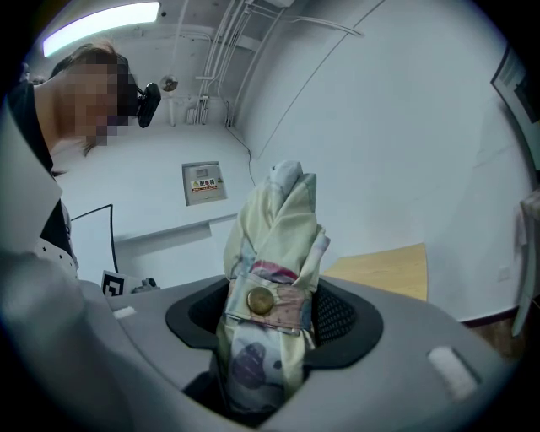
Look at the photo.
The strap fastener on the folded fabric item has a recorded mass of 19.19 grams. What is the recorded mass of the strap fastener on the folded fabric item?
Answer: The recorded mass of the strap fastener is 19.19 grams.
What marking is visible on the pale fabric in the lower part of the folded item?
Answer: There is a dark purplish-grey patch printed on the pale fabric.
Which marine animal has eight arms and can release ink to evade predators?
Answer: The octopus
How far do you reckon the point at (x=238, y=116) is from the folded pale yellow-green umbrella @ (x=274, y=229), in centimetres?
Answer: approx 227 cm
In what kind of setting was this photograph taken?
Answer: It was taken indoors, in a room with white walls and exposed pipes near the ceiling.
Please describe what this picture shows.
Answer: A folded pale fabric item, apparently an umbrella, fastened with a strap and a round metal button, is seen close up between dark gripper parts in a white-walled room, with a person wearing a head-mounted device at the left.
